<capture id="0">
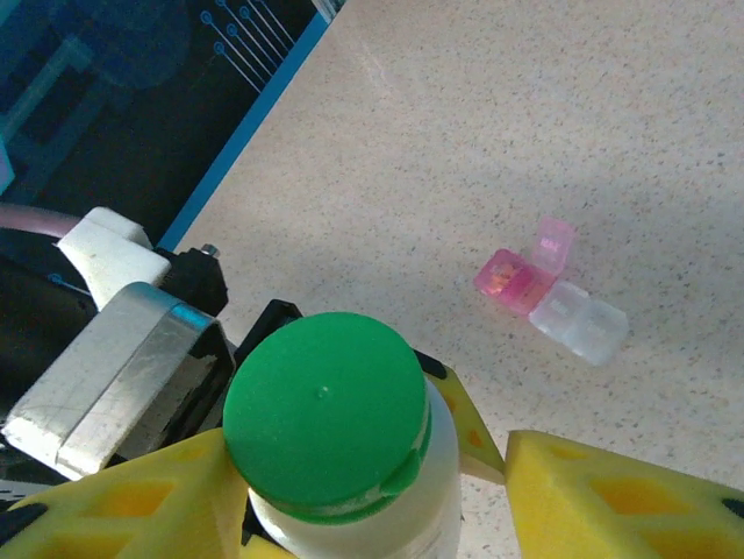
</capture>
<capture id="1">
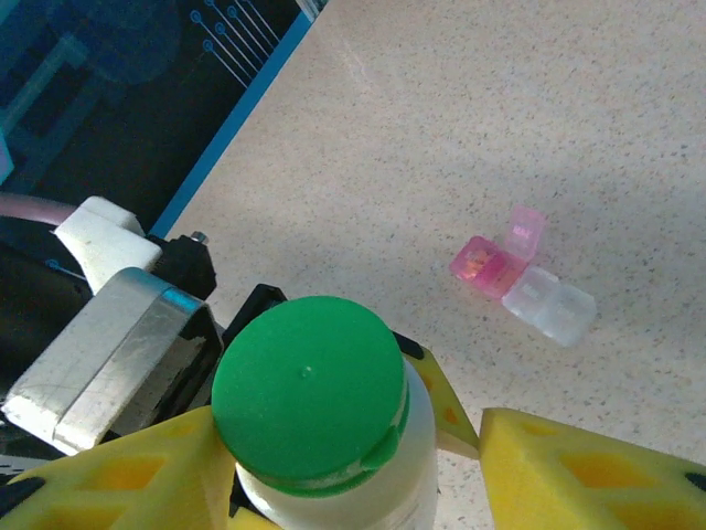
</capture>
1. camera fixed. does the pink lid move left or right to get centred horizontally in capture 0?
left
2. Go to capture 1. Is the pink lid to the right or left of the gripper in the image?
right
